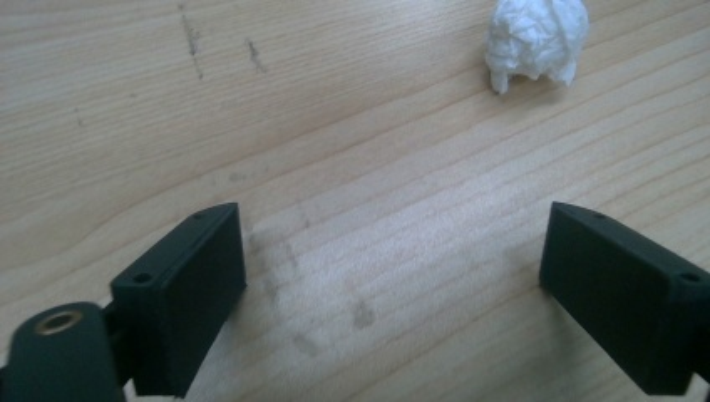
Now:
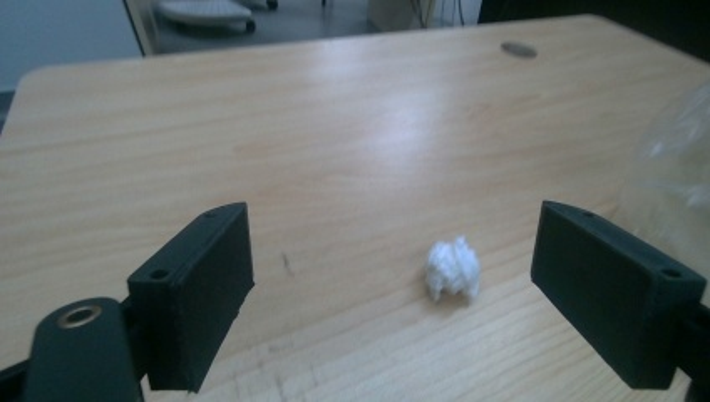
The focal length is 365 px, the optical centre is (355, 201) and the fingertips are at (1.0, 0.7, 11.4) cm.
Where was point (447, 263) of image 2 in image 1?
[531, 14]
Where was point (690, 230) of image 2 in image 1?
out of view
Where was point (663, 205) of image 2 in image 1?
out of view
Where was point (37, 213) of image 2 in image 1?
out of view
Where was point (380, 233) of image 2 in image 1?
[408, 3]
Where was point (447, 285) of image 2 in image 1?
[529, 58]
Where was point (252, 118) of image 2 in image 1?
out of view
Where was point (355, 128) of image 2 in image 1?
out of view
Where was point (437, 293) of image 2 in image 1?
[506, 81]
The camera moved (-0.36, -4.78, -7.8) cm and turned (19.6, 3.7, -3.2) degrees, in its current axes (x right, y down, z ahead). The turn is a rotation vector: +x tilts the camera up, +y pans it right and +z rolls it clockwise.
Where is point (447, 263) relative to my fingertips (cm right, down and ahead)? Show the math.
Same point in image 1: (531, 14)
Lens distortion: small
With the camera's turn undone = (531, 14) rotated by (-19.6, -3.7, 3.2) degrees = (493, 164)
Parallax in y = 164 − 263 = -99 px
Pixels from centre = 164 − 201 = -37 px
Depth = (focal length × move down − pixels from centre × move ahead) / parallax = (365 × (-4.78) − (-37) × (-7.8)) / (-99) = (-1744.7 − 288.6) / (-99) = -2033.3 / (-99) = 20.5 cm
Right of the camera = (x − centre x) × depth / focal length = (447 − 355) × 20.5 / 365 = 5.2 cm
Down from the camera = (y − centre y) × depth / focal length = (263 − 201) × 20.5 / 365 = 3.5 cm
From the fingertips = (right, down, depth) − fingertips = (5.2, 3.5, 20.5) − (1.0, 0.7, 11.4) = (4.2, 2.8, 9.1) cm
Between the fingers? no
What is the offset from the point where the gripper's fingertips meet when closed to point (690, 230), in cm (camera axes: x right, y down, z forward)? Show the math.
Same point in image 1: out of view, so can't triangulate
Depth ≈ 17.9 cm
Right of the camera ≈ 16.6 cm
Down from the camera ≈ 1.4 cm
From the fingertips = (right, down, depth) − fingertips = (16.6, 1.4, 17.9) − (1.0, 0.7, 11.4) = (15.6, 0.7, 6.5) cm
Between the fingers? no
